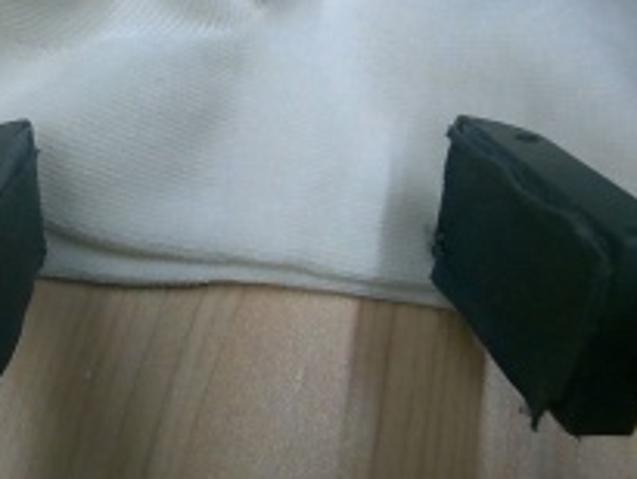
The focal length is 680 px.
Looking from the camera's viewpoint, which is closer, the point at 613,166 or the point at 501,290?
the point at 501,290

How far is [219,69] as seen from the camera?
10.1cm

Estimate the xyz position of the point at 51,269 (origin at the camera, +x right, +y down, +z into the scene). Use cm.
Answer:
(-3.9, 0.5, 9.5)

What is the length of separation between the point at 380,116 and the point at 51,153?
51 mm

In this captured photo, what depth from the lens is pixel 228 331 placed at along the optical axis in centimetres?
10.3

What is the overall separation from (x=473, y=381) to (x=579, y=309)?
3.6cm

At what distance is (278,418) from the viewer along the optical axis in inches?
3.92

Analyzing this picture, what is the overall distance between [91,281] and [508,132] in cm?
6.2

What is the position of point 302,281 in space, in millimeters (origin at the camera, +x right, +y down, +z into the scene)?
(-3, 6, 103)

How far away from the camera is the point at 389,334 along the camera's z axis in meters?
0.107

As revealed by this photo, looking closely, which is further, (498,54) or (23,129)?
(498,54)

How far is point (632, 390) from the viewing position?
0.241 feet

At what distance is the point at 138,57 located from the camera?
0.097 m

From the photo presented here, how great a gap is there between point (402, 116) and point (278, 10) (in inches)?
1.04

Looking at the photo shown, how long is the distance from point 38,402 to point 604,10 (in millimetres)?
112

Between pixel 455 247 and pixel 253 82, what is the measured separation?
1.53 inches

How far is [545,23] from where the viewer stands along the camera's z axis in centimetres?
11.6

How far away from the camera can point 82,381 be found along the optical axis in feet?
0.316

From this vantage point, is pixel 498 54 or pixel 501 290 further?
pixel 498 54

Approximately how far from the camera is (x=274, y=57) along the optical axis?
0.107 metres

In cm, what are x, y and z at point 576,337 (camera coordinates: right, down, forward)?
(2.5, 1.0, 7.4)
